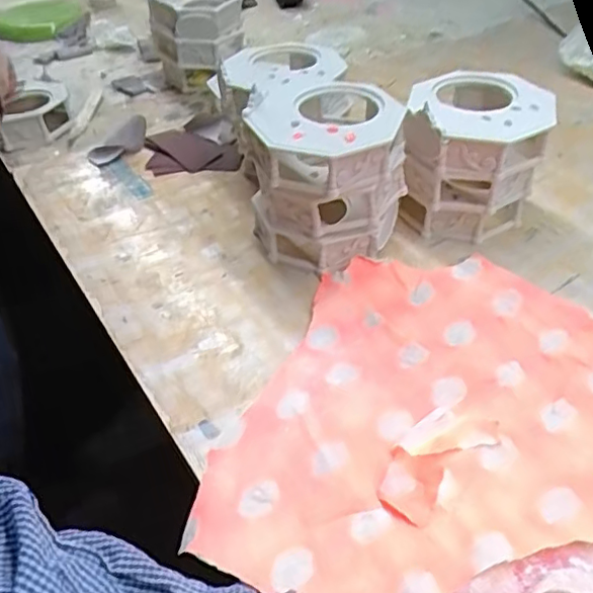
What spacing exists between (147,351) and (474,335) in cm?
24.3

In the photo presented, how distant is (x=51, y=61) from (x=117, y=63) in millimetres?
99

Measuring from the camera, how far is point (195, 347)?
1.480 feet

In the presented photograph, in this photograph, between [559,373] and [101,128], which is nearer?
[559,373]

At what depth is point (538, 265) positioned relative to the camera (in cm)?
51.7

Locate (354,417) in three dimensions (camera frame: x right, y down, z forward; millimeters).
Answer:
(38, 79, 393)

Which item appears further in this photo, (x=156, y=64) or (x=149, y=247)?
(x=156, y=64)

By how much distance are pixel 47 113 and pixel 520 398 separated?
0.601m

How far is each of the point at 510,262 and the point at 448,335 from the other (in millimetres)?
118

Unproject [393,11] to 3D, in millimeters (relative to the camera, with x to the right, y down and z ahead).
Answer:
(159, -470, 997)

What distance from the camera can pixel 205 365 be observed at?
0.438m

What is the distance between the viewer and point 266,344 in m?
0.450

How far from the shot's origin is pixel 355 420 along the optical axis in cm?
39.2

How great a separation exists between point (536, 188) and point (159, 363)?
398 mm

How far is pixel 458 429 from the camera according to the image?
15.17 inches

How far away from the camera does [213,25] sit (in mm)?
736

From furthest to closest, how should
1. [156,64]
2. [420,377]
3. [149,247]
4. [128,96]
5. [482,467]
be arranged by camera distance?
[156,64] > [128,96] > [149,247] > [420,377] > [482,467]

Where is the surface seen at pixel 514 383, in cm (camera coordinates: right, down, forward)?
(14.9, 5.9, 41.4)

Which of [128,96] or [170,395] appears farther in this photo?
[128,96]

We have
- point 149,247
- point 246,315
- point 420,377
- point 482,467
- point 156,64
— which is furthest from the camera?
point 156,64

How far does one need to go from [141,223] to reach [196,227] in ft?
0.170

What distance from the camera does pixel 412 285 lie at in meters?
0.483

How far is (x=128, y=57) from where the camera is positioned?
0.888m
